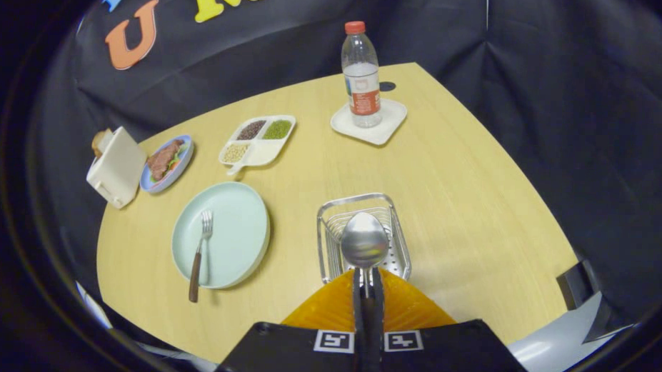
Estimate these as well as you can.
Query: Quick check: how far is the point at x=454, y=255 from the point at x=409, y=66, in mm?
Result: approximately 678 mm
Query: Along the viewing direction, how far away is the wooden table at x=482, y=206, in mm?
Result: approximately 279 mm
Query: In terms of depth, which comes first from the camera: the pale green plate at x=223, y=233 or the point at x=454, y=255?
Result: the point at x=454, y=255
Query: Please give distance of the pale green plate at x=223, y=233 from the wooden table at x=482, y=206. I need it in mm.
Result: approximately 408 mm
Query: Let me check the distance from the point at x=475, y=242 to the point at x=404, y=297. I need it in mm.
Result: approximately 213 mm
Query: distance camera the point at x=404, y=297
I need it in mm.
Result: approximately 99 mm
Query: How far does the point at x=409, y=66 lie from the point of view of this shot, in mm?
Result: approximately 627 mm
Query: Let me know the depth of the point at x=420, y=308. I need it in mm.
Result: approximately 87 mm
